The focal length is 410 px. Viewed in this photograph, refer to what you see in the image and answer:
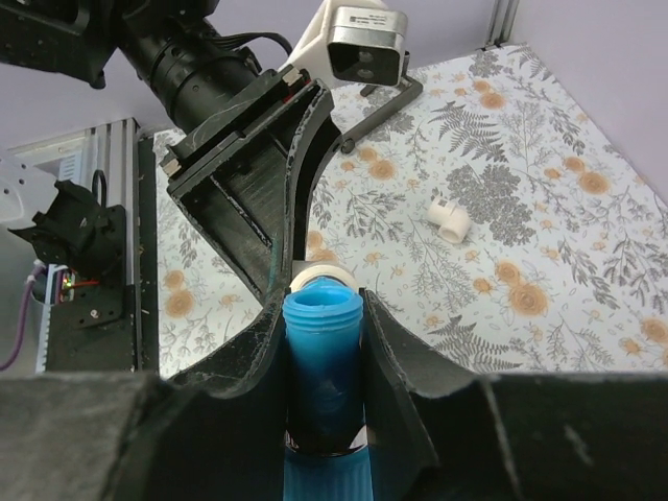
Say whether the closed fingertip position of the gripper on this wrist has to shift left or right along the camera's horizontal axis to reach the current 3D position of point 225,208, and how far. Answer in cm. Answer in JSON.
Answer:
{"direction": "left", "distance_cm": 5.6}

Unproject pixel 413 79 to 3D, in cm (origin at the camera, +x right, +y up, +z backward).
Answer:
(14.0, 29.5, -69.7)

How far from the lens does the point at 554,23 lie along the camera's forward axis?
0.671 meters

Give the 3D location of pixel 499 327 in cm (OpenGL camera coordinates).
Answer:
(20.2, -9.1, -49.1)

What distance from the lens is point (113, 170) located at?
2.275 ft

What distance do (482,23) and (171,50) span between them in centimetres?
74.7

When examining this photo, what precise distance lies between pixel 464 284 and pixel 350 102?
38.8 cm

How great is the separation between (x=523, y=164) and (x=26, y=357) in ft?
2.444

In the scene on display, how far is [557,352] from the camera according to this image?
1.539 ft

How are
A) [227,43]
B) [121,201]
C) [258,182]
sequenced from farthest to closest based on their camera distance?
[121,201] > [227,43] > [258,182]

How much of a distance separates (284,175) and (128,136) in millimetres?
641

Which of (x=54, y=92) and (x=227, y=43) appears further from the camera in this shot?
(x=54, y=92)

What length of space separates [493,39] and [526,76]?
15.0 cm

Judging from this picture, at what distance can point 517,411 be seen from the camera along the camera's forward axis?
0.033 m

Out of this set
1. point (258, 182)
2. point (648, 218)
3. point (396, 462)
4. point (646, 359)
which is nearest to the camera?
point (396, 462)

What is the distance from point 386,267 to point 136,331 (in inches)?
13.54

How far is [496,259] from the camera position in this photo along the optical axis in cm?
53.7

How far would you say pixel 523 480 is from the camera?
3.0 centimetres

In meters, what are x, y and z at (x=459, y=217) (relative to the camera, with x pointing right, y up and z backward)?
(0.168, 0.045, -0.538)

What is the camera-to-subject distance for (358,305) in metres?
0.111

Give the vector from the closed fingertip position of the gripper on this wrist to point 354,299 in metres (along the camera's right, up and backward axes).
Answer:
(0.008, 0.005, 0.036)

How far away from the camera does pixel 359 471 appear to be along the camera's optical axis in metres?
0.112

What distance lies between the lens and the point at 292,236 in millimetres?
226

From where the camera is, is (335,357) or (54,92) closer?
(335,357)

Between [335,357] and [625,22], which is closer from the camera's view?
[335,357]

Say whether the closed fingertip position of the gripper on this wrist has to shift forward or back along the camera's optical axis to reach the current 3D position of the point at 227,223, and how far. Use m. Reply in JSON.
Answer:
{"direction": "forward", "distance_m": 0.074}

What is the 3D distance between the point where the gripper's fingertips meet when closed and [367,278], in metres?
0.397
